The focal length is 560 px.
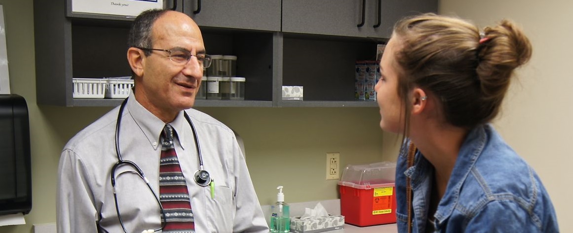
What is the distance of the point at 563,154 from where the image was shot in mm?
2230

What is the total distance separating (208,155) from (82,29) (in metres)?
0.81

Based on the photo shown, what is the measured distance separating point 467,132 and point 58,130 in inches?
65.9

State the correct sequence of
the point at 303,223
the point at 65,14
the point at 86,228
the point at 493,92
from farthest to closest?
1. the point at 303,223
2. the point at 65,14
3. the point at 86,228
4. the point at 493,92

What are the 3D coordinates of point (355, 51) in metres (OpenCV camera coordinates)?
(0.35, -0.33, 2.83)

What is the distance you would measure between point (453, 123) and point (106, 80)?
1307 millimetres

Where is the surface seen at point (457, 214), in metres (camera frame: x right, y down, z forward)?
(0.31, 0.18, 1.02)

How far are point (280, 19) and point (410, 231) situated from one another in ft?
4.00

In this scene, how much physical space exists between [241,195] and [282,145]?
0.87 metres

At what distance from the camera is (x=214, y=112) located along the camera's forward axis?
2.50 meters

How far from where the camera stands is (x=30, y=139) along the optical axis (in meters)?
2.16

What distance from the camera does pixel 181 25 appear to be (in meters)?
1.68

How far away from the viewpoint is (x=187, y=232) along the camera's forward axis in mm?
1604

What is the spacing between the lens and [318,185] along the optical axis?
9.23 feet

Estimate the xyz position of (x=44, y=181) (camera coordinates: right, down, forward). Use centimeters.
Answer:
(-95, 25, 220)

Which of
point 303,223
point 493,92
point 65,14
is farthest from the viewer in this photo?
point 303,223

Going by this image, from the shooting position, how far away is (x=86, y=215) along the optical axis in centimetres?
152

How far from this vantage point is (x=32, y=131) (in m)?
2.16

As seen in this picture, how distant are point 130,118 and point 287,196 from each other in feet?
3.99

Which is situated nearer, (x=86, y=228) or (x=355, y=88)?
(x=86, y=228)

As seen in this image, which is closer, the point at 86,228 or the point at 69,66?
the point at 86,228

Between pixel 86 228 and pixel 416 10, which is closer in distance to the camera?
pixel 86 228

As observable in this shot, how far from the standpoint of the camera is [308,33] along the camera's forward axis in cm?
234
